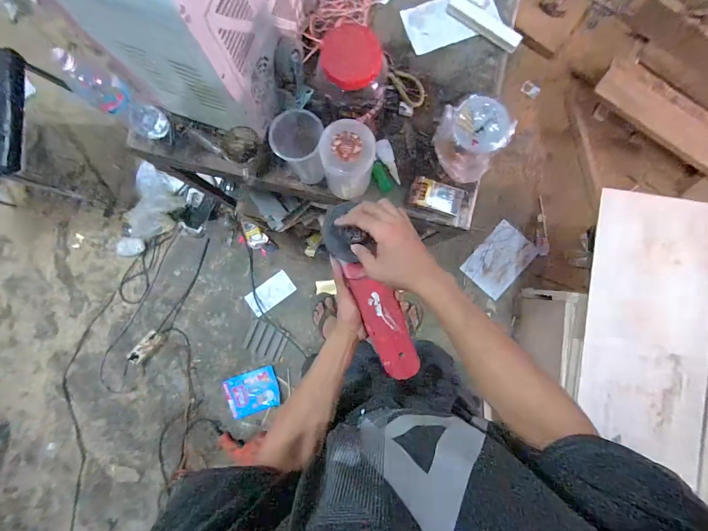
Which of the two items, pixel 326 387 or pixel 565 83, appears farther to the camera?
pixel 565 83

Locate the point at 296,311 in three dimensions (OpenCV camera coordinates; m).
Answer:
(-0.254, 0.204, 1.423)

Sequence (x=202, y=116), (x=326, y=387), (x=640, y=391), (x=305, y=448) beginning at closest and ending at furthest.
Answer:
(x=305, y=448), (x=326, y=387), (x=202, y=116), (x=640, y=391)

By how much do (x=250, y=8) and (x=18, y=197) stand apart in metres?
1.633

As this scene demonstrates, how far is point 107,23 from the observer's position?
426mm

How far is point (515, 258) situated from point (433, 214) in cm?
93.6

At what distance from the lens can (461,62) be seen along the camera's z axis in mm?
695

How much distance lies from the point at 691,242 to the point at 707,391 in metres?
0.490

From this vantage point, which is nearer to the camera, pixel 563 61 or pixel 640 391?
pixel 640 391

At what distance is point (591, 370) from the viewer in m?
1.111

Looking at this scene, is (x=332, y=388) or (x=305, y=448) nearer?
(x=305, y=448)

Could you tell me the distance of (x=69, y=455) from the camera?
1.411 m

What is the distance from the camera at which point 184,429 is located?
4.639 ft

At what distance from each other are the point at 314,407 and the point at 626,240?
1.156 metres

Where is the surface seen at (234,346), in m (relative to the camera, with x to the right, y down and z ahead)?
(-0.521, 0.354, 1.401)

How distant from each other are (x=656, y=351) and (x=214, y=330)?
164.7cm

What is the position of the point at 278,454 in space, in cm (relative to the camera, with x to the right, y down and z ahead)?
(-9.6, 24.1, 40.8)

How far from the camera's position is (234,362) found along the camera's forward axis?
1.403m

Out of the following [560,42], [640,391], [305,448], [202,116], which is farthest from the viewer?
[560,42]

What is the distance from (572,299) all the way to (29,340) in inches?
86.14

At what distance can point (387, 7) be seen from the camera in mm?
679

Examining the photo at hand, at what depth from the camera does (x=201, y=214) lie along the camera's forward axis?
137.5 cm

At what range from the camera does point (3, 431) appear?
1379mm
